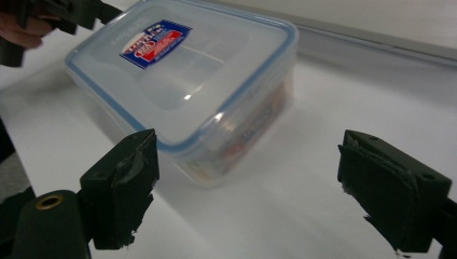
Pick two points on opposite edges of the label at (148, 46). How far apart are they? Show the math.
Actual size: about 4.9 cm
Edges: (129, 61), (179, 25)
Apparent size = sqrt((179 - 129)^2 + (61 - 25)^2) = 62 px
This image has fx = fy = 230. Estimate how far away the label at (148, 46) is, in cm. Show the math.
Depth = focal length * actual size / apparent size = 230 * 4.9 / 62 = 18.2 cm
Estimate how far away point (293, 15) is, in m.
0.25
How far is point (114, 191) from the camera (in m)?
0.07
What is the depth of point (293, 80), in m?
0.21
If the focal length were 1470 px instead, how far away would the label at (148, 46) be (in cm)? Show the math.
Depth = focal length * actual size / apparent size = 1470 * 4.9 / 62 = 116.2 cm
